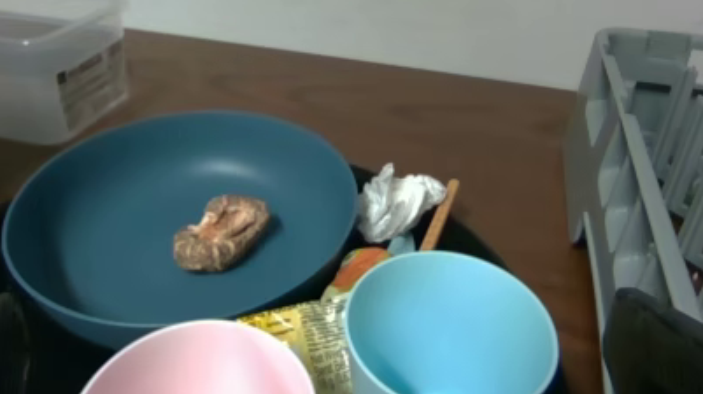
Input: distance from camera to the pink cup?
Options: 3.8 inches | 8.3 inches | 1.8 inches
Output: 8.3 inches
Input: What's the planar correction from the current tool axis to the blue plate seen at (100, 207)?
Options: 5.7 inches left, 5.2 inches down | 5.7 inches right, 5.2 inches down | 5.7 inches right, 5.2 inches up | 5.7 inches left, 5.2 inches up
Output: 5.7 inches left, 5.2 inches down
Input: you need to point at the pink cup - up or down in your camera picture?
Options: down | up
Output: down
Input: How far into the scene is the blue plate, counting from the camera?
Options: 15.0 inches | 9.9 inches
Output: 15.0 inches
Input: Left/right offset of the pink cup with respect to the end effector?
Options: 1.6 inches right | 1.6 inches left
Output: 1.6 inches left
